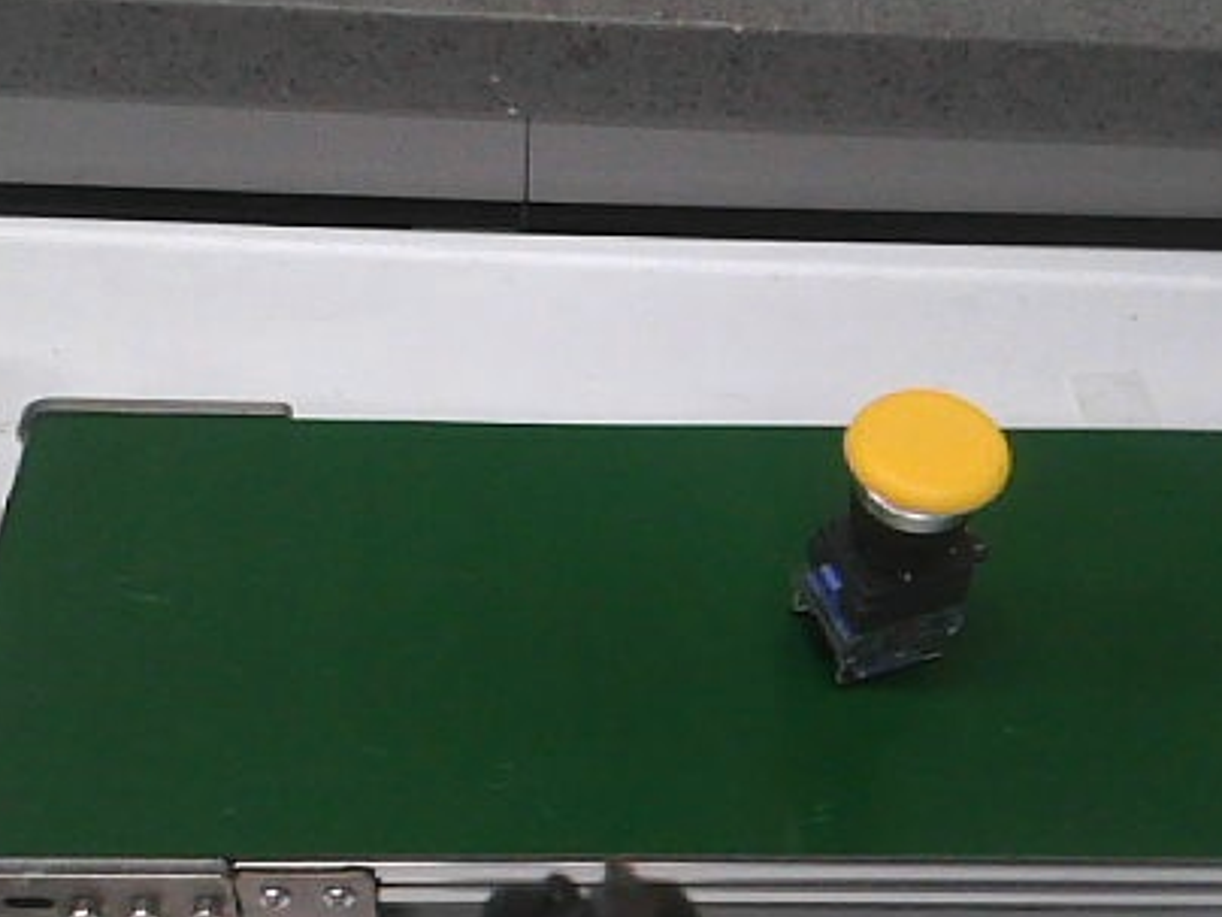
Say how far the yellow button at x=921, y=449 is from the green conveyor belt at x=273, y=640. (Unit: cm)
17.3 cm.
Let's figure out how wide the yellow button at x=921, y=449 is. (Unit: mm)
37 mm.
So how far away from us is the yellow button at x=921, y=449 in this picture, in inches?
13.6 in.
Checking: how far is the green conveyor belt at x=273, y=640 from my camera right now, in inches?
15.5 in.
